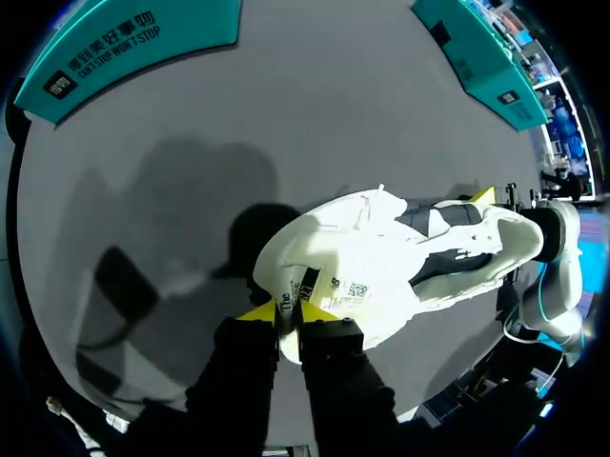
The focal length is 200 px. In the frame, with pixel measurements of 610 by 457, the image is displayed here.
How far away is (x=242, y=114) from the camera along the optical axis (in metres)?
0.166

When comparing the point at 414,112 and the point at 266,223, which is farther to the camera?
the point at 414,112

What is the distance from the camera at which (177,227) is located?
0.530 ft

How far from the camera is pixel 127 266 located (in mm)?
153

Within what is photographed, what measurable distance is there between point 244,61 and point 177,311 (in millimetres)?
276

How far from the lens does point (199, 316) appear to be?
0.548 feet

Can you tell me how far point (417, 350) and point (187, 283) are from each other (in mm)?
303

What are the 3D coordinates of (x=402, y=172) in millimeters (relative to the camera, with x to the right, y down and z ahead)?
(113, -60, 192)

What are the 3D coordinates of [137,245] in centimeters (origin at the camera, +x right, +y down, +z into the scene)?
(-16.1, 1.7, 15.5)

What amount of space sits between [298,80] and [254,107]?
0.189ft

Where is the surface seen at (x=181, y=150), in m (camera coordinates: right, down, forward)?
(-0.111, -0.073, 0.159)

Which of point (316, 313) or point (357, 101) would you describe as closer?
point (316, 313)

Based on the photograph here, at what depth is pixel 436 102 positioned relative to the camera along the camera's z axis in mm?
200

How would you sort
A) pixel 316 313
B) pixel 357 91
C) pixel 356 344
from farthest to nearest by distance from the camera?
pixel 357 91
pixel 316 313
pixel 356 344

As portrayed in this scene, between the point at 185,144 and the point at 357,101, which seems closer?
the point at 185,144

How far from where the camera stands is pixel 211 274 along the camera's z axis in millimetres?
168

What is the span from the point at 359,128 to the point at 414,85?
138 mm

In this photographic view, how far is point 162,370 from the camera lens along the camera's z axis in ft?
0.525

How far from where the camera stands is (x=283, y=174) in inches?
6.85

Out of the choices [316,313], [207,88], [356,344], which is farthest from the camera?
[207,88]

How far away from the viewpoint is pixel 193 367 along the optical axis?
0.546 feet

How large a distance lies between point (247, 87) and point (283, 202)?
0.128 meters

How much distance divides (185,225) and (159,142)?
92 mm
